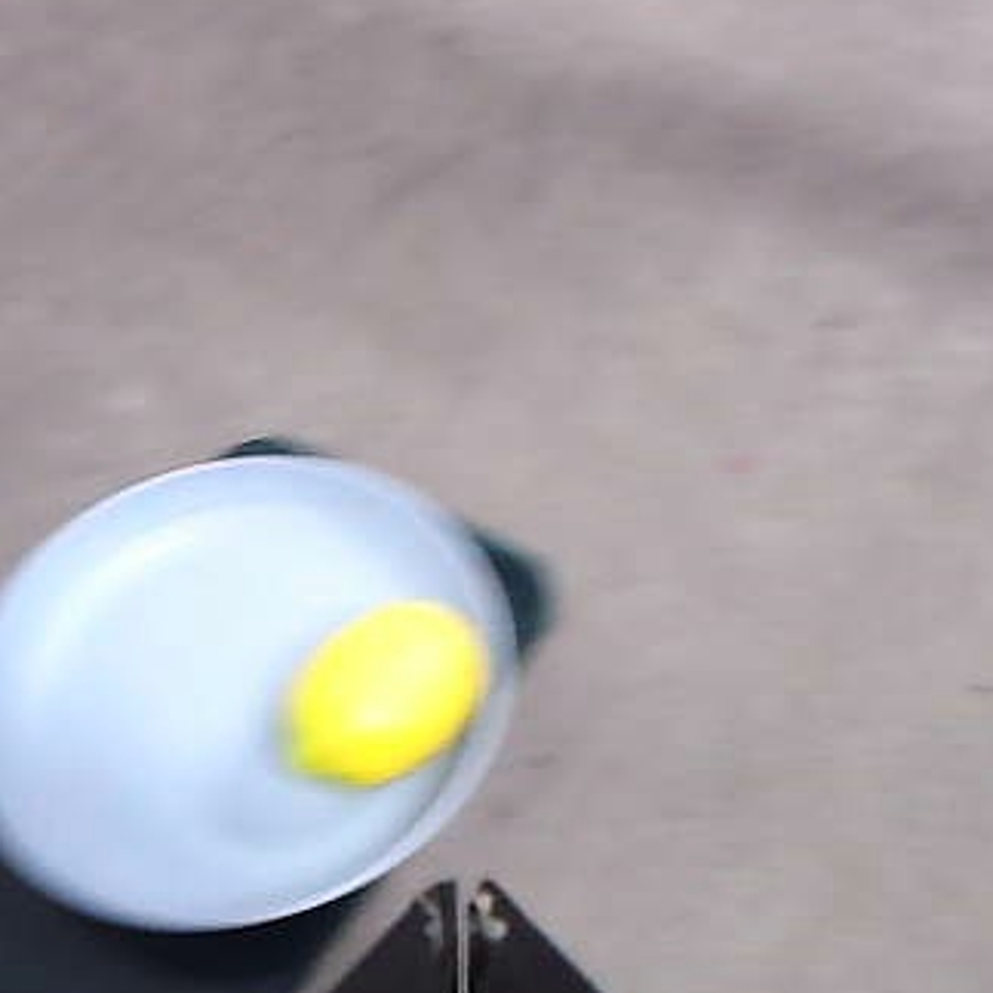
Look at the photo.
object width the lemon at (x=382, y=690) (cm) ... 5.6
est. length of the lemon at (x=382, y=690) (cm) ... 8.5
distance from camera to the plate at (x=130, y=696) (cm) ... 54.7
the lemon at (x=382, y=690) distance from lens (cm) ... 48.3
